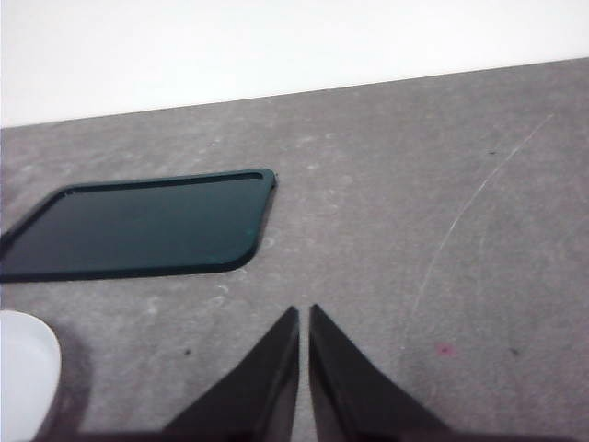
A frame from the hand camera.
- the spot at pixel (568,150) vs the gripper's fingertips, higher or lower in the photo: Higher.
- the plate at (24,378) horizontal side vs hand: Left.
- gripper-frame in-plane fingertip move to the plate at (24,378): 0.178 metres to the left / 0.119 metres down.
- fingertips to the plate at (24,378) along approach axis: 0.107 metres.
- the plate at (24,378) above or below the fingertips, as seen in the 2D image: Below.
